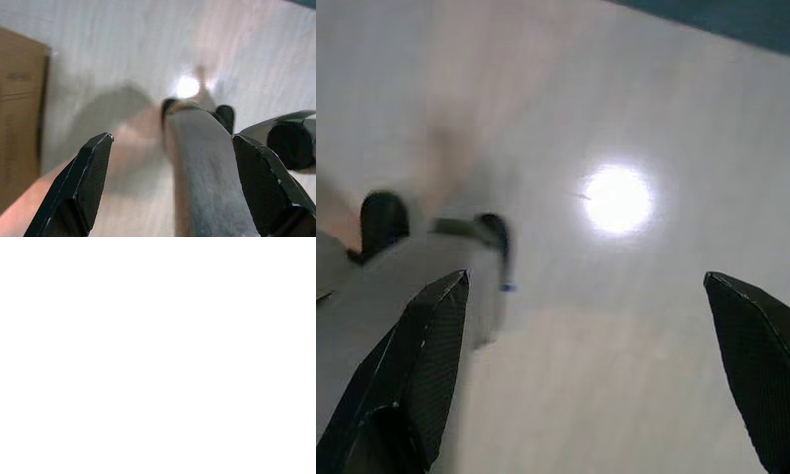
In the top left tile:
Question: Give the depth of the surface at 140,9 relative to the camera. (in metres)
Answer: 0.591 m

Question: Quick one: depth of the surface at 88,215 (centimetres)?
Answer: 7.7 cm

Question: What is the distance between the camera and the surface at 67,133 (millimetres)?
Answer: 631 mm

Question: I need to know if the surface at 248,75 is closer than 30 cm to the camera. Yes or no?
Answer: no

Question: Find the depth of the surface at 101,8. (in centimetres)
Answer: 58.9 cm

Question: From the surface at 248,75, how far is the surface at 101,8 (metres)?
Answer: 0.491 m

